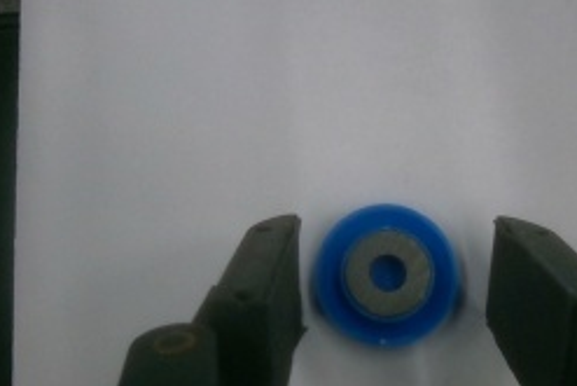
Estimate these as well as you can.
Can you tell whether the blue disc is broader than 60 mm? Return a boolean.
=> false
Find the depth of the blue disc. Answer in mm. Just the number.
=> 105
